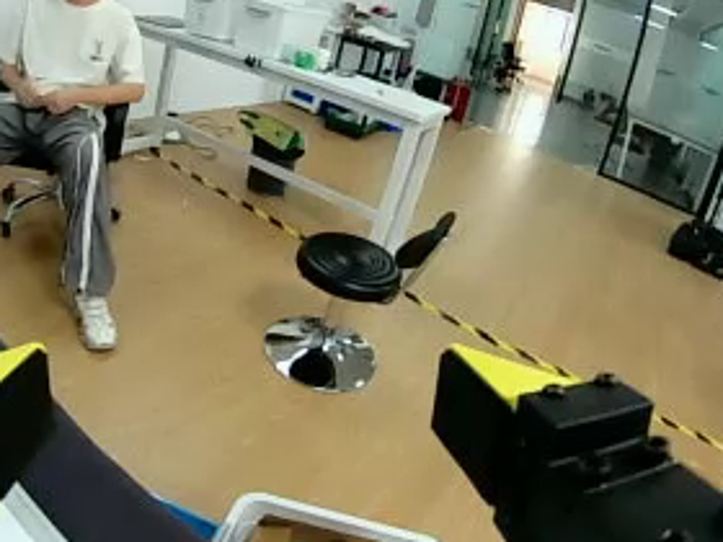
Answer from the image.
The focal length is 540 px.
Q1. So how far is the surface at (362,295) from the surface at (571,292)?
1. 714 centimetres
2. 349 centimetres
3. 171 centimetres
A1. 3.

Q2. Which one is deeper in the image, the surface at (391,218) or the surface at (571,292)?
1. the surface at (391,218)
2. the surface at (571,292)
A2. 2.

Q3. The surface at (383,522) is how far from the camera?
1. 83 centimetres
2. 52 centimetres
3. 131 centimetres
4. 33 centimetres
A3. 3.

